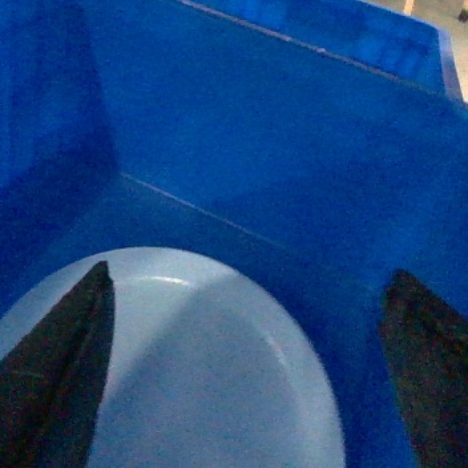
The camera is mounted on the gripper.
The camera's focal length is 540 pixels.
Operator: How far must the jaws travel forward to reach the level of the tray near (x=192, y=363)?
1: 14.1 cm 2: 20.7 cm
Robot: 1: 14.1 cm
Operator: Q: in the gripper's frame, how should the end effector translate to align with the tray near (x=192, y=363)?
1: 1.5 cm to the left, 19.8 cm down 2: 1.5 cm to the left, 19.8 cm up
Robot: 1: 1.5 cm to the left, 19.8 cm down
